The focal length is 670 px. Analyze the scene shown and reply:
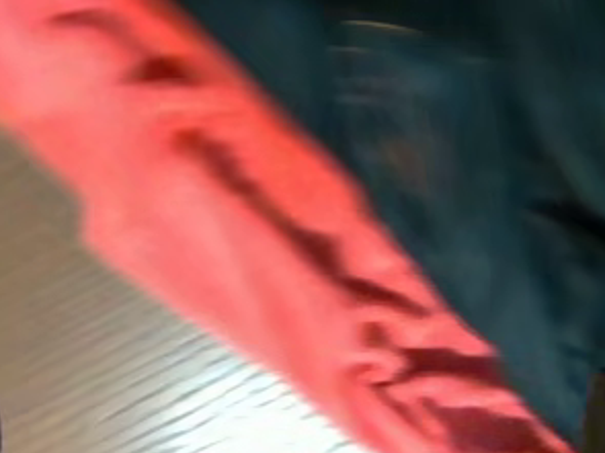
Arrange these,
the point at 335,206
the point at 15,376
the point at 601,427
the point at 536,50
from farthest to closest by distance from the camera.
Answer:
the point at 15,376 → the point at 335,206 → the point at 536,50 → the point at 601,427

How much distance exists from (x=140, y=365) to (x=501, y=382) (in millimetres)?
123

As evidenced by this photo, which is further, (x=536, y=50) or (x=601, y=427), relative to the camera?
(x=536, y=50)

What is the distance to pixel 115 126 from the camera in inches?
8.29

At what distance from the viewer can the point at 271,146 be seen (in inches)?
8.26

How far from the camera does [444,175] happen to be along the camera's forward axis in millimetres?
204

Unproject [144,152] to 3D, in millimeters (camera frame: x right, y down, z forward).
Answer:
(-51, -24, 210)

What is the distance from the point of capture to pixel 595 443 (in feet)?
0.306

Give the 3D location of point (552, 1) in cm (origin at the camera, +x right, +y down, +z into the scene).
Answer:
(7.2, -6.5, 19.0)

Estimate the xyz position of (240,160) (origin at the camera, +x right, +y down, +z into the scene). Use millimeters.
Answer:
(-20, -21, 213)

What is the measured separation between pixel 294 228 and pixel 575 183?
8.6 centimetres

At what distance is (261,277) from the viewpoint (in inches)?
8.51

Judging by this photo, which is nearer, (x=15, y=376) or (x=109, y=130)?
(x=109, y=130)

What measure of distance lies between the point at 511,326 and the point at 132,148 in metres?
0.131

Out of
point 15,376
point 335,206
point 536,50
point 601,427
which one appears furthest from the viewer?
point 15,376

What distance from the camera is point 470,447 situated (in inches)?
8.70

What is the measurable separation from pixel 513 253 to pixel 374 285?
45 mm

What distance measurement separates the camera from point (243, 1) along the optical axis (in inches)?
7.78

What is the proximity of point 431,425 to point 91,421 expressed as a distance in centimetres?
12.0

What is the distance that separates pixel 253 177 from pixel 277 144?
0.013 meters

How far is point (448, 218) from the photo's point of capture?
20.7 centimetres

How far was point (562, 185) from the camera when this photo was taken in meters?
0.199

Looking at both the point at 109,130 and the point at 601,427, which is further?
the point at 109,130
